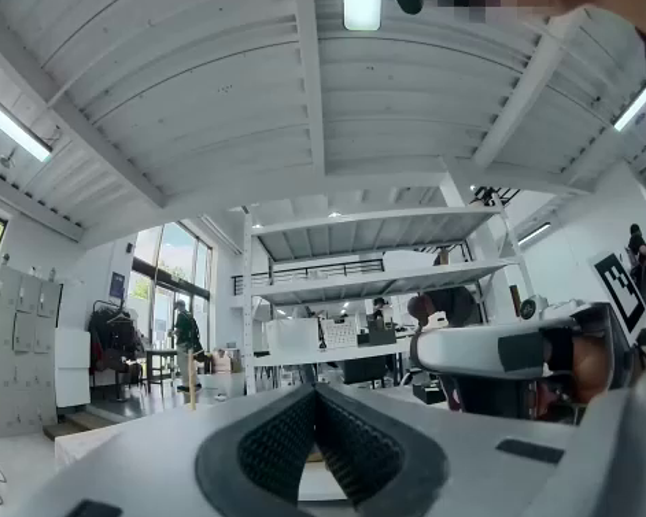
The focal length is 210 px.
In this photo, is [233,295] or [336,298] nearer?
[336,298]

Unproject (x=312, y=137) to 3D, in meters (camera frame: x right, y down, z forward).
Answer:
(-0.087, -1.075, 1.730)

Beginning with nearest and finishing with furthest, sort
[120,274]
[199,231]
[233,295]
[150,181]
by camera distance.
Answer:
[150,181] → [120,274] → [199,231] → [233,295]

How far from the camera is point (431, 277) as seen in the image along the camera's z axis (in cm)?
135.2

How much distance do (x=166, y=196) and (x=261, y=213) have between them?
196.02 inches

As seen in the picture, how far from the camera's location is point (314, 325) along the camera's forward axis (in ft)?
4.791

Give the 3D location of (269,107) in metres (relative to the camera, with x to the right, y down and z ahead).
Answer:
(-0.425, -1.274, 1.524)

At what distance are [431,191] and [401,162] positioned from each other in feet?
16.464

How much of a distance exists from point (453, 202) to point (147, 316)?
592.7cm

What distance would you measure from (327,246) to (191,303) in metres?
5.578

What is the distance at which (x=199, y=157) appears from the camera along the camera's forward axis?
1.818 metres

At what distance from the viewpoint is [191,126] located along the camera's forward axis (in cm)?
149.3

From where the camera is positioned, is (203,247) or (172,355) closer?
(172,355)

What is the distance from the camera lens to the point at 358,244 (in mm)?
1812

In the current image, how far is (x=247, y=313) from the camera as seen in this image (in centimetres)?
115.2

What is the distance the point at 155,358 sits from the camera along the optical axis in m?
2.992

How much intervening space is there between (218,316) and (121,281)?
3762mm

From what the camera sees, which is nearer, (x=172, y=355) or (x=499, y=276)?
(x=499, y=276)

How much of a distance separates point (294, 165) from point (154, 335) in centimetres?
478.1

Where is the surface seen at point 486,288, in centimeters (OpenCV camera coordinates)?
(153.1, 24.7, 166.3)

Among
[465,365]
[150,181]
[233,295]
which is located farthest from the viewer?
[233,295]

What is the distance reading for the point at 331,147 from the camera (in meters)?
2.019

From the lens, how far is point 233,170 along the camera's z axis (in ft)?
6.887
